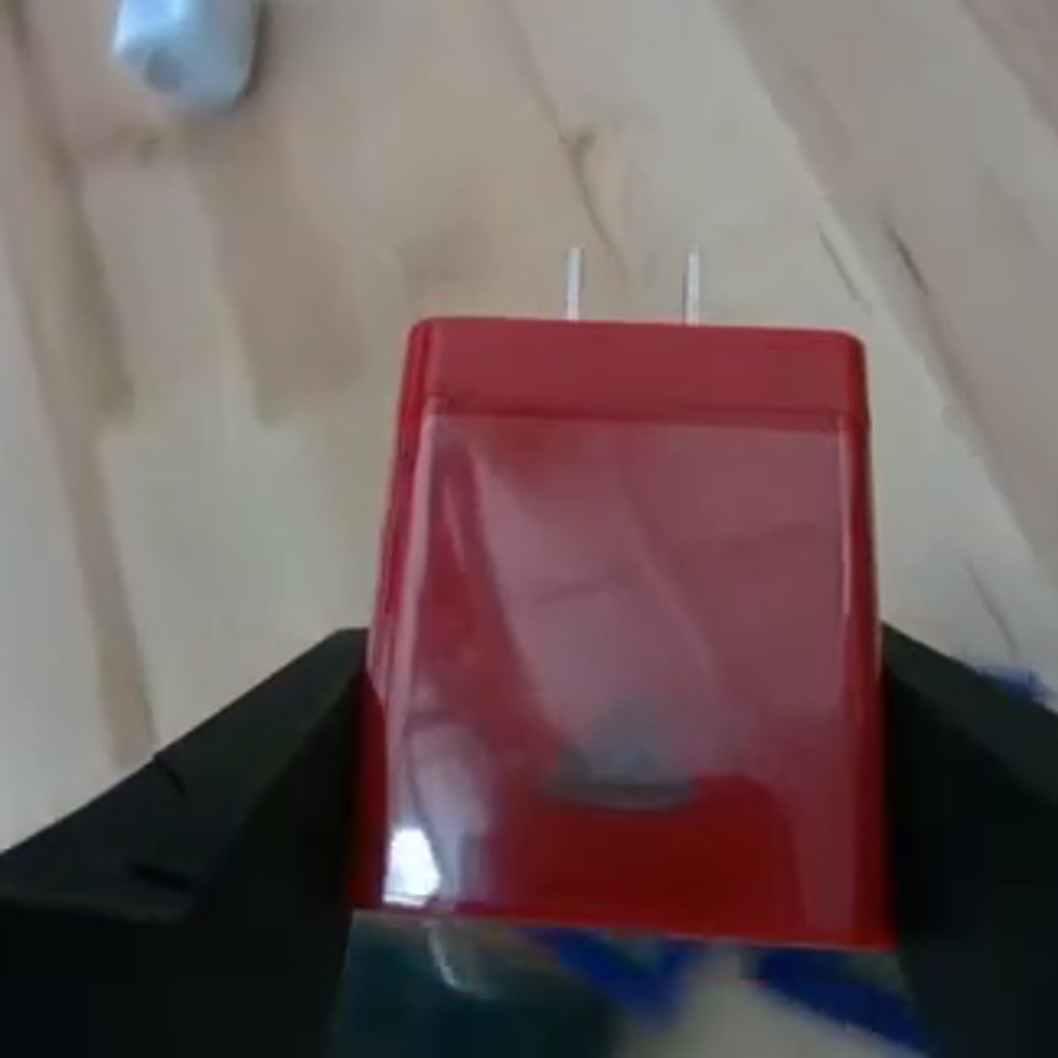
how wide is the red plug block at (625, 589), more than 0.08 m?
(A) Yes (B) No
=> B
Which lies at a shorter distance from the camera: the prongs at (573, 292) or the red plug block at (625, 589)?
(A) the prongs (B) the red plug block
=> B
